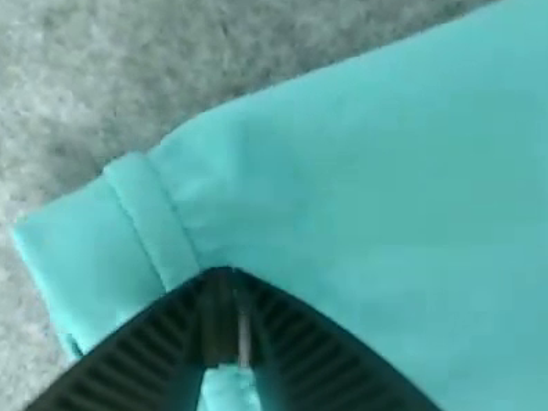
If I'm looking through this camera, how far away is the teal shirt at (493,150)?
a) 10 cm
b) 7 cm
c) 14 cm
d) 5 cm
c
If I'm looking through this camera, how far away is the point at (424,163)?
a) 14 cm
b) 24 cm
a
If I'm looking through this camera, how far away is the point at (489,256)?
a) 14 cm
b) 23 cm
a
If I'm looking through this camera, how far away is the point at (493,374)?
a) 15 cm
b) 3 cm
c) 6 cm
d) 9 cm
a
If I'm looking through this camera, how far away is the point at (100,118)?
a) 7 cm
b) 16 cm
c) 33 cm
b
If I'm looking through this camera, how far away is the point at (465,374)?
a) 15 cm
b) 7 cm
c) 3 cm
a
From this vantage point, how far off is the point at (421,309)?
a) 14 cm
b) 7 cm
a
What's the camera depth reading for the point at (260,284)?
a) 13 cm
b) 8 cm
a
